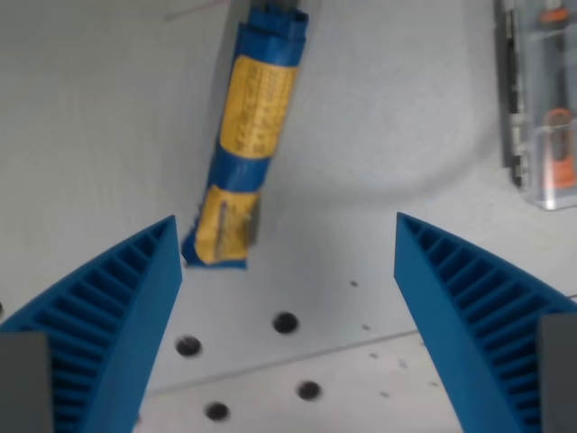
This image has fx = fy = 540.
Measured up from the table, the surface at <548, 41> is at 1.6 cm.
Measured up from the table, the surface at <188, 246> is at 2.5 cm.
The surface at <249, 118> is 3.6 cm above the table.
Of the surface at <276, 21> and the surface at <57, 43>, the surface at <57, 43> is lower.
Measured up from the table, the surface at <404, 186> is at 0.0 cm.
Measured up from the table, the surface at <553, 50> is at 1.6 cm.
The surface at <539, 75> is 1.6 cm above the table.
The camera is 31.2 cm above the table.
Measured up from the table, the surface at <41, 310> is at 22.5 cm.
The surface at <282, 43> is 3.8 cm above the table.
